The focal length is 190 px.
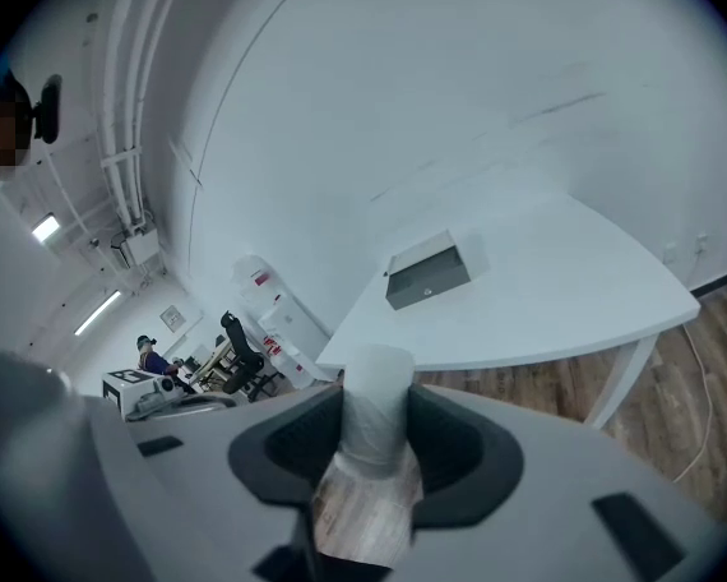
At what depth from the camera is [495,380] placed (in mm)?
812

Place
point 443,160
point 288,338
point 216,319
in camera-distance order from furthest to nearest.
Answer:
point 216,319 → point 288,338 → point 443,160

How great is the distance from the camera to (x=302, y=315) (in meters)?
1.528

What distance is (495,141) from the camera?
45.3 centimetres

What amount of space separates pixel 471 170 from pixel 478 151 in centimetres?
7.2

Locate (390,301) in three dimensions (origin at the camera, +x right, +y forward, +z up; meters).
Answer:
(0.079, 0.548, -0.031)

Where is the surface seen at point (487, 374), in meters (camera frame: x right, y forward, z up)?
(0.659, 0.865, -0.449)

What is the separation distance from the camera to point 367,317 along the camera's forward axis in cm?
63.2

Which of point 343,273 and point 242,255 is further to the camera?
point 242,255

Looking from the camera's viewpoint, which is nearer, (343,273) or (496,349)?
(496,349)

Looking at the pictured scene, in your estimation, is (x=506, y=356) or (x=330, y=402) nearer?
(x=330, y=402)

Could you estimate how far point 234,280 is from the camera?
1280 millimetres

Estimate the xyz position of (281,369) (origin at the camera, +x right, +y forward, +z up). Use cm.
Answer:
(-77.1, 166.0, -72.8)

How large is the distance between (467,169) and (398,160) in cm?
25.5

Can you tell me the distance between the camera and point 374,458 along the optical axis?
0.297ft

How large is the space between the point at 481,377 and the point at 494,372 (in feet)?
0.242

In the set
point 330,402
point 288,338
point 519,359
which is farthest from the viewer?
point 288,338

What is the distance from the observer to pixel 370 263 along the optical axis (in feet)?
3.259

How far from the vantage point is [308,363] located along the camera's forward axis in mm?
1537

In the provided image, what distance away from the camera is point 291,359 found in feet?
5.478

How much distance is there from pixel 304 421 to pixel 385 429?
5.1 centimetres

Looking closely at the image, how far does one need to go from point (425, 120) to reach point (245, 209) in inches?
47.27

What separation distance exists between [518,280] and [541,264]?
0.220ft
